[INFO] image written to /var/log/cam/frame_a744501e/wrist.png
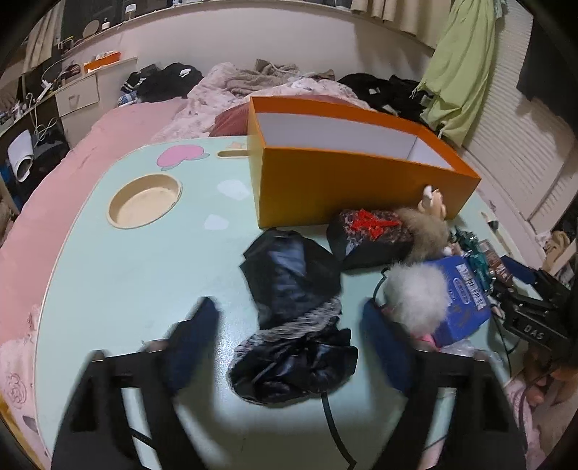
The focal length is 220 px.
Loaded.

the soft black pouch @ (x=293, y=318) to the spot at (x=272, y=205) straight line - 82 millimetres
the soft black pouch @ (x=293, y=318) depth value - 98 millimetres
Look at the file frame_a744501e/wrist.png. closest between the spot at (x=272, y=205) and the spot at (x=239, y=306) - the spot at (x=239, y=306)
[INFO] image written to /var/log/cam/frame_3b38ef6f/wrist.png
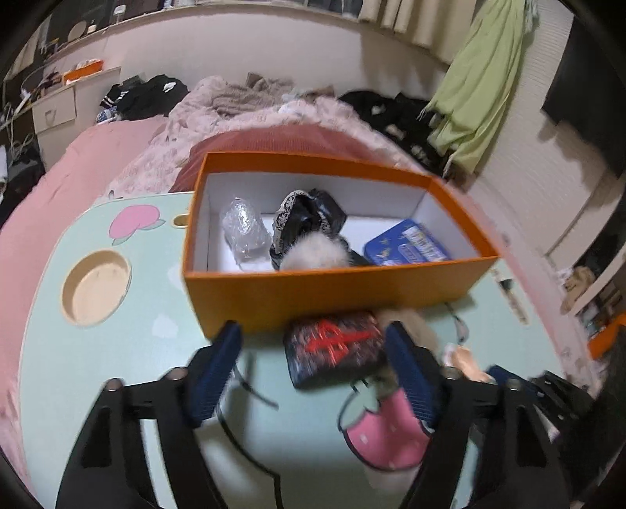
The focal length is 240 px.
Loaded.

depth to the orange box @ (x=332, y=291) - 127 millimetres
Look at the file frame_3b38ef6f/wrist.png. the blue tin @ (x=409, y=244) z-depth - 216 millimetres
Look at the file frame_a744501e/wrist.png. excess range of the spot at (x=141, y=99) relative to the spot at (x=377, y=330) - 700 millimetres
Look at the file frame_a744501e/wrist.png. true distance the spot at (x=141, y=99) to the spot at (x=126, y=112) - 146 millimetres
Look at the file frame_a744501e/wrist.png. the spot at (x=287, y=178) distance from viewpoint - 136 millimetres
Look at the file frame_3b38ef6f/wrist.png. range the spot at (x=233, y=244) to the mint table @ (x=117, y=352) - 126 millimetres
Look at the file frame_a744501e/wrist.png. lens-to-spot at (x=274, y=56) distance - 865 millimetres
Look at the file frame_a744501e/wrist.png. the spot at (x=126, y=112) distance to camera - 723 millimetres
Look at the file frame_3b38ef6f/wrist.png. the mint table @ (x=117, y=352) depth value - 116 millimetres
